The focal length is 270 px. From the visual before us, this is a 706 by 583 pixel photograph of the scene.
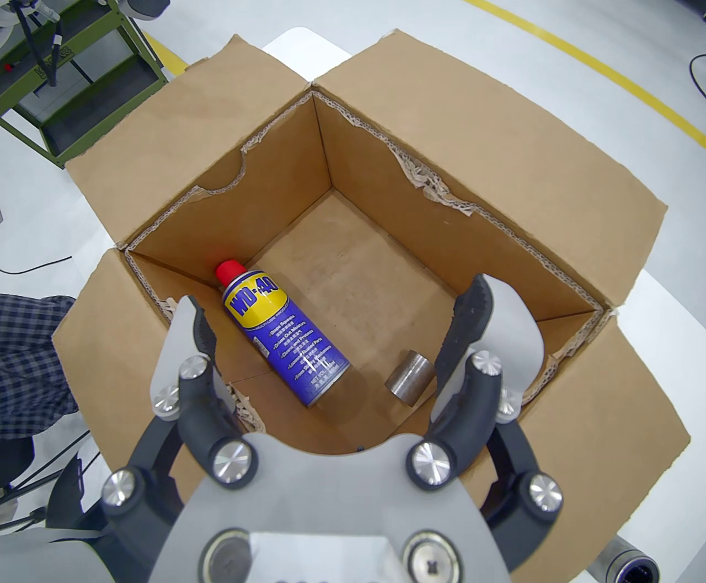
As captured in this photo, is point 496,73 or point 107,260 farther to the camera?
point 496,73

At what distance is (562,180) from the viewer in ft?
0.63

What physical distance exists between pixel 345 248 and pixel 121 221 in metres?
0.24

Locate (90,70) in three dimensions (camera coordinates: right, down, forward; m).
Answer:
(-1.168, -0.992, 1.106)

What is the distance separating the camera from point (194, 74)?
25.7cm

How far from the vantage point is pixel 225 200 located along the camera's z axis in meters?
0.26

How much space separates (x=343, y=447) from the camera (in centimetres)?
27.2

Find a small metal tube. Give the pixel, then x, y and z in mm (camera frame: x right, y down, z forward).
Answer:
[408,381], at (71, 106, 279)

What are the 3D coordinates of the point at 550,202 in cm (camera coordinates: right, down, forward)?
(15.5, -5.9, 18.6)

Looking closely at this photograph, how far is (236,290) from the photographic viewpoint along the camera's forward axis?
289 millimetres

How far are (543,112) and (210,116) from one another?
0.983 ft

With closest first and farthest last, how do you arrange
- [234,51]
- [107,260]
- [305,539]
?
[305,539], [107,260], [234,51]

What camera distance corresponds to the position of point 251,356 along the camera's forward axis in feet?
0.88

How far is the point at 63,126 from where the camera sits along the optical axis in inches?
43.46

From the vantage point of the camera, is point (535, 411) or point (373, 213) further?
point (373, 213)

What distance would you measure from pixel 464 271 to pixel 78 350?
0.36m

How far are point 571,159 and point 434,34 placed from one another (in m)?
1.63

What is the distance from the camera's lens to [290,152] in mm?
274

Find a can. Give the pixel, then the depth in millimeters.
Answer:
(283, 336), 273 millimeters
